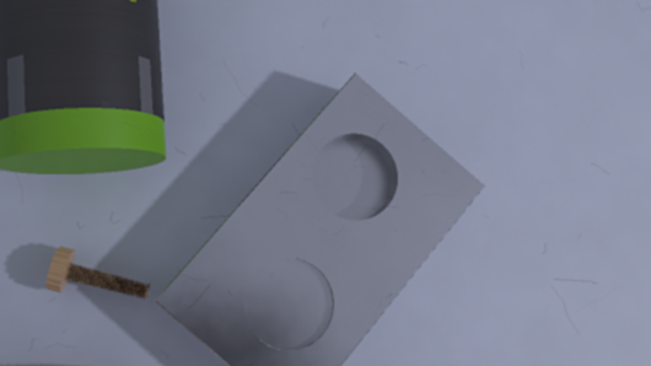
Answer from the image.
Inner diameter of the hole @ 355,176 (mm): 38
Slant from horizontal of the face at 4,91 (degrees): 49
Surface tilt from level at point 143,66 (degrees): 54
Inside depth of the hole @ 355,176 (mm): 13
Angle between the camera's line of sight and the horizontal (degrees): 77
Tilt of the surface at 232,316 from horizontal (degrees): 0
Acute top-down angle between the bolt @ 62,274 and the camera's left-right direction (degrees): 14
